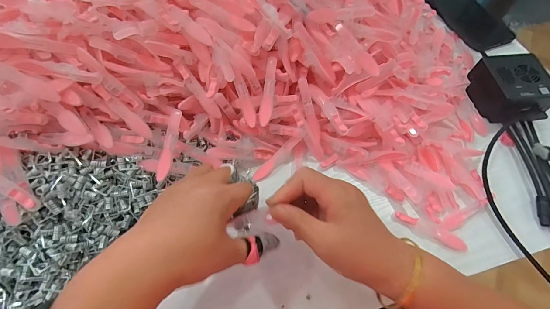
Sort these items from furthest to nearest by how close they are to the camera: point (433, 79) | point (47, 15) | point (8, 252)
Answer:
point (433, 79) > point (47, 15) > point (8, 252)

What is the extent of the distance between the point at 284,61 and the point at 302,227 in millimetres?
195

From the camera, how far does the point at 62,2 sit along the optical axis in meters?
0.295

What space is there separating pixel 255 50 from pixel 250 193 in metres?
0.169

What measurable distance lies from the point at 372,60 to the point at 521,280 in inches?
45.21

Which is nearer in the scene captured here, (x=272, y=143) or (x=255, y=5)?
(x=255, y=5)

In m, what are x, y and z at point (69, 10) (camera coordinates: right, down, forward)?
(-0.213, -0.150, 0.296)

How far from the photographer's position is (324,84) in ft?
1.173

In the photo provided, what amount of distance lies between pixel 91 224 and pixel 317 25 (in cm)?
33.2

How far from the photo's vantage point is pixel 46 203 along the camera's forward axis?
0.901 ft

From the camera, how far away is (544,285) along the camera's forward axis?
994mm

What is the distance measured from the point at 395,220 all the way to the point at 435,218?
4.2 centimetres

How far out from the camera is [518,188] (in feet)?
1.119

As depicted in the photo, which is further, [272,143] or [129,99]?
[272,143]

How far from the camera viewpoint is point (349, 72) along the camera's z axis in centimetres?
33.4

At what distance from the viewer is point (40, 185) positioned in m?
0.280

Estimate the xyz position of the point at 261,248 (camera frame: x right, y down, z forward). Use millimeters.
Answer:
(-12, 79, 239)

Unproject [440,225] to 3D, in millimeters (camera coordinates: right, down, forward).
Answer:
(180, 78, 311)

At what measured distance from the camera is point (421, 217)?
12.51 inches

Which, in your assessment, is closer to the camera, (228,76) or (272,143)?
(228,76)

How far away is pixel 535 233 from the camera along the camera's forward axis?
313mm

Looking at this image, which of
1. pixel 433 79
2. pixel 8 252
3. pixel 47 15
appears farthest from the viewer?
pixel 433 79

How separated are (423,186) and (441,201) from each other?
25 millimetres
